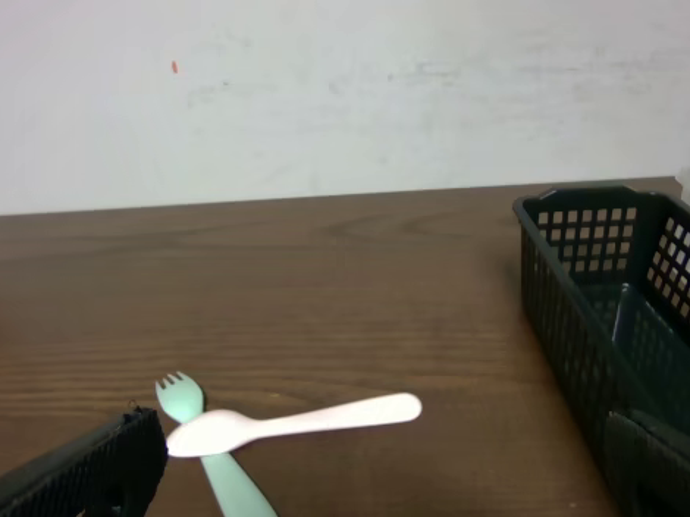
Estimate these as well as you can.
Q: In a 1x2 grid whose cells are indexed by decreasing x, which cell contains the white spoon at column 220, row 431, column 0 or column 1?
A: column 1
Q: Relative to the gripper in the camera image, which side does the white spoon at column 220, row 431 leave unoccupied, left or right?
A: right
Q: Once the photo is flipped left to right, which side of the frame holds the black basket at column 687, row 337, right or left?
A: left
